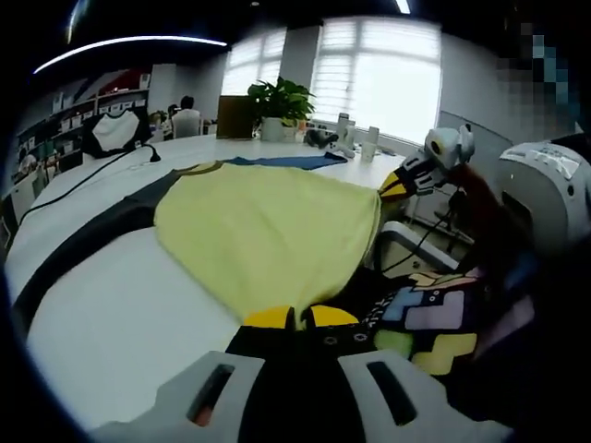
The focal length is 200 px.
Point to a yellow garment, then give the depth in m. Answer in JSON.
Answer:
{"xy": [268, 231], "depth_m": 0.212}

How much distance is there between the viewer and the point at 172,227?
188mm

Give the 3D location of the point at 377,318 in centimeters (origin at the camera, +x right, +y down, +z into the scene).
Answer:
(8.2, 11.0, 18.2)

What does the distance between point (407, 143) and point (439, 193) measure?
66.9cm

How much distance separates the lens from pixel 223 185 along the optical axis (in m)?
0.316

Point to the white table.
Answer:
[120, 314]

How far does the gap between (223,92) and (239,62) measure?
32.02 inches

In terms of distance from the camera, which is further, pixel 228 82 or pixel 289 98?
pixel 228 82

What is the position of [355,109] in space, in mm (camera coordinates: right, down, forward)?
(688, -1407, 2138)

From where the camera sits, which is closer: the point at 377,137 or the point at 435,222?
the point at 377,137

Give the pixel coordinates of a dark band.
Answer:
(83,240)

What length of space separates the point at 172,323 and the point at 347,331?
0.380 ft

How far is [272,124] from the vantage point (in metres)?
0.909

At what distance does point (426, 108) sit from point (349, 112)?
3.283 ft

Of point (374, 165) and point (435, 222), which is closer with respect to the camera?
point (374, 165)

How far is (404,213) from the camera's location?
2.049 metres

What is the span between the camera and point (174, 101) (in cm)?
347.5

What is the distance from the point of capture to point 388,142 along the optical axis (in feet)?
6.619

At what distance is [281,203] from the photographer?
275mm

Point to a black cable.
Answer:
(86, 179)

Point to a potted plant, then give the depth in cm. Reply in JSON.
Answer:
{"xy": [277, 101], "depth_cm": 85.8}

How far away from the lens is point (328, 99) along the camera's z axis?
7.477 ft
